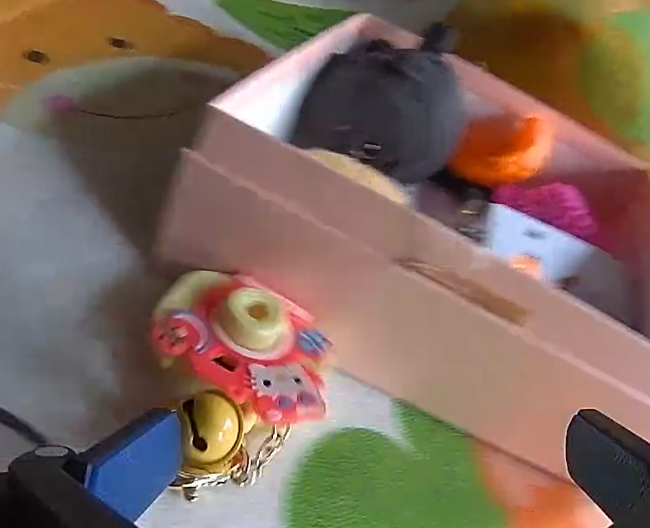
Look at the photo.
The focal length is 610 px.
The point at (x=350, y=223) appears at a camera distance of 7.2 inches.
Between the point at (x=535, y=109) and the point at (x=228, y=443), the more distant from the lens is the point at (x=535, y=109).
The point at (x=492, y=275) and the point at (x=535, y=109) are 7.4 inches apart.
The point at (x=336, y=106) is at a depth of 11.1 inches.
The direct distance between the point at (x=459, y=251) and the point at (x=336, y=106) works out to 5.1 inches.
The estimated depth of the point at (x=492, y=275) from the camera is 7.0 inches.
